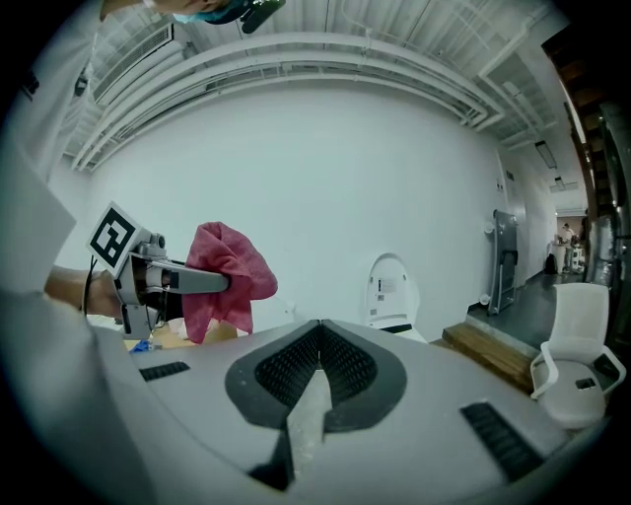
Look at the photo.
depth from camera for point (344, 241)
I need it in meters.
Approximately 1.059 meters.
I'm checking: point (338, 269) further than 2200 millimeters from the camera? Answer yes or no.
No
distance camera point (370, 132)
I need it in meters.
The depth is 1.025 meters.
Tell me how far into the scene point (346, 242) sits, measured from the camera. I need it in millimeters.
Roughly 1060 millimeters from the viewpoint.
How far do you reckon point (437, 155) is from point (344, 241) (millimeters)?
roughly 1266 millimeters
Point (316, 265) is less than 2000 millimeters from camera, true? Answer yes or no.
Yes
